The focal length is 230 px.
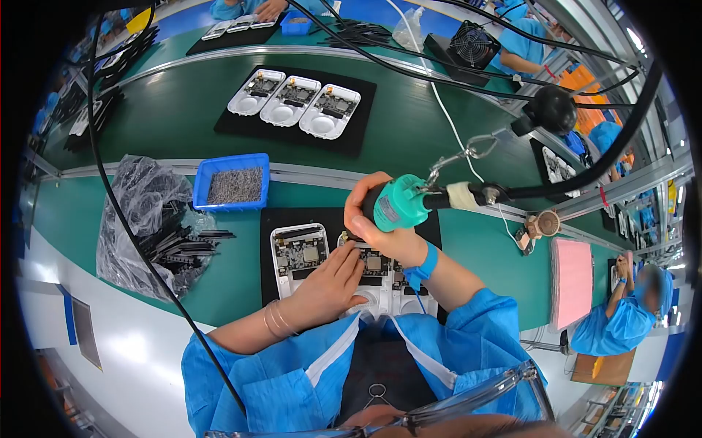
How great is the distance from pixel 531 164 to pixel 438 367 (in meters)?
0.719

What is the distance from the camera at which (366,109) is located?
47.1 cm

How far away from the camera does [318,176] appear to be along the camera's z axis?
1.379 feet

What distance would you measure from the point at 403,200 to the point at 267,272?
27.7cm

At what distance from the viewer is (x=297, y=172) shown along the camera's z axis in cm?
42.8

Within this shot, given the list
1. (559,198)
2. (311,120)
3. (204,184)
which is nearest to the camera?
(204,184)

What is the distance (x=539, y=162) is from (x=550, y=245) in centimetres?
29.1

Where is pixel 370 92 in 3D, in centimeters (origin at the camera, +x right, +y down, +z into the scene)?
(3.3, -35.3, 49.0)

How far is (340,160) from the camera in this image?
17.32 inches

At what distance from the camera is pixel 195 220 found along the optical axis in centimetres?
36.1

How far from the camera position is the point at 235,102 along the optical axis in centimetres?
41.0

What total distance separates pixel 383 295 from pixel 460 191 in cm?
28.4

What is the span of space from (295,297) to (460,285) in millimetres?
246

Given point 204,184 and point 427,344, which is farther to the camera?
point 204,184

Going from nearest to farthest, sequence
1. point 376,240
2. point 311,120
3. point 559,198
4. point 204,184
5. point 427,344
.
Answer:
point 376,240, point 427,344, point 204,184, point 311,120, point 559,198

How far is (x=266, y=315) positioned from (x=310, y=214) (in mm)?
189

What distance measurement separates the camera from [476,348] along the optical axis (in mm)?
230

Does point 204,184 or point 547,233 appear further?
point 547,233

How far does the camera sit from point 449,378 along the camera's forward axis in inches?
6.63

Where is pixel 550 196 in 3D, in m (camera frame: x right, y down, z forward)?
(0.667, -0.125, 0.556)

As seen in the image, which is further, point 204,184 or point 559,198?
point 559,198

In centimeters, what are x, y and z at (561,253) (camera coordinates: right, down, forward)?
(62.6, 6.5, 47.3)

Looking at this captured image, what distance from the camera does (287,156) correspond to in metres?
0.431
